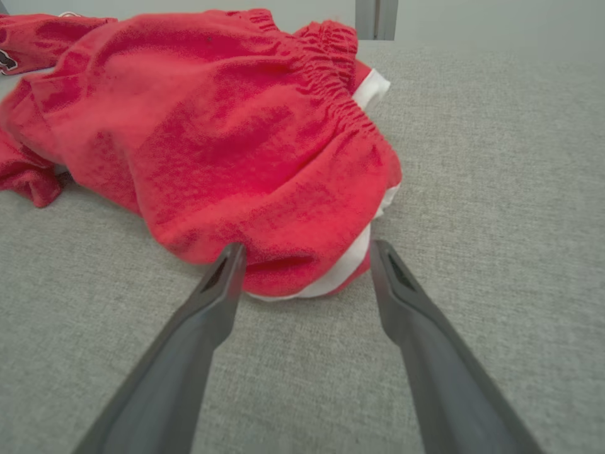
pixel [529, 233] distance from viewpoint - 137 mm
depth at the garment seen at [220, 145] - 112 mm
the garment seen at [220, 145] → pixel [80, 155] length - 63 mm
